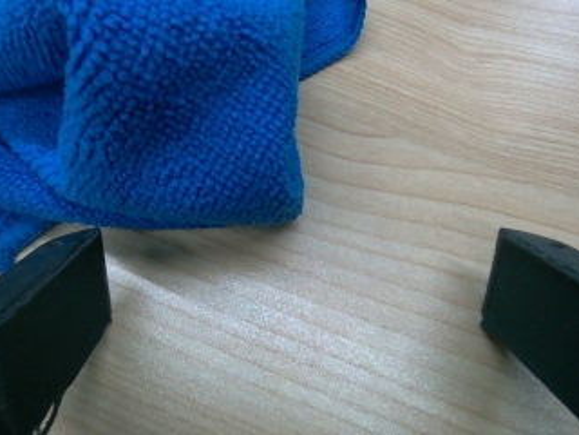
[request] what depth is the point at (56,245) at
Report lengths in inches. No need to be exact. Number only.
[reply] 3
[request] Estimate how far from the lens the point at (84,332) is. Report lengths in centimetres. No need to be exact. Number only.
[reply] 7
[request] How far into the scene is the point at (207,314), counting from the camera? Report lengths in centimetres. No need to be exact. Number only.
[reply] 10
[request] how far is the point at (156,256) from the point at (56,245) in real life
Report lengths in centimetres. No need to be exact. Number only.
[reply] 3
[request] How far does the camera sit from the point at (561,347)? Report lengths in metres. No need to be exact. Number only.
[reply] 0.07
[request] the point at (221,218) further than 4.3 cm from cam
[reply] yep
